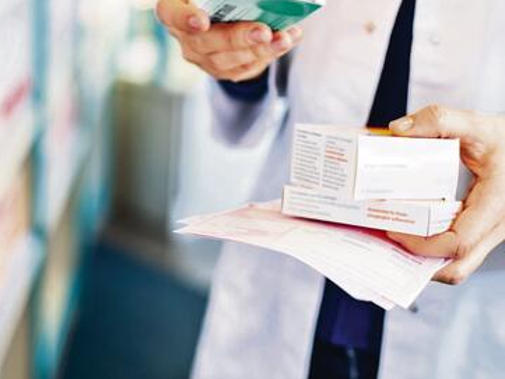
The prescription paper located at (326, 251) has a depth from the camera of thirty-three inches.
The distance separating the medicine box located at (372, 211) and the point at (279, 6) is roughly six inches.
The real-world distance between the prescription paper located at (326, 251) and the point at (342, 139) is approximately three inches.
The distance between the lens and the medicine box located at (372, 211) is thirty-three inches.
